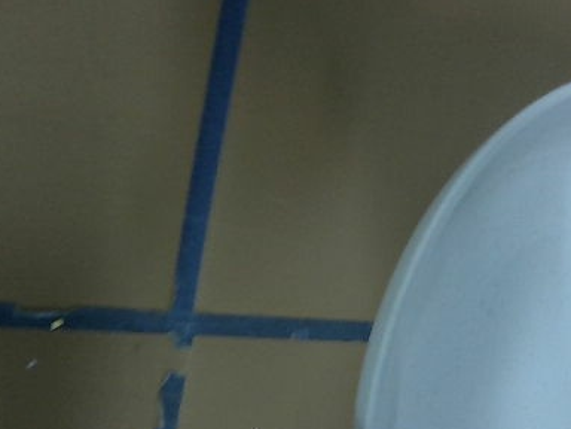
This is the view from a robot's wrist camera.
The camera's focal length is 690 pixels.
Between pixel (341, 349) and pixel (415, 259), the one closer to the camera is pixel (415, 259).
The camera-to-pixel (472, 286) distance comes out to 18.7 centimeters.
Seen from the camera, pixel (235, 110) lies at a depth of 24.6 centimeters.
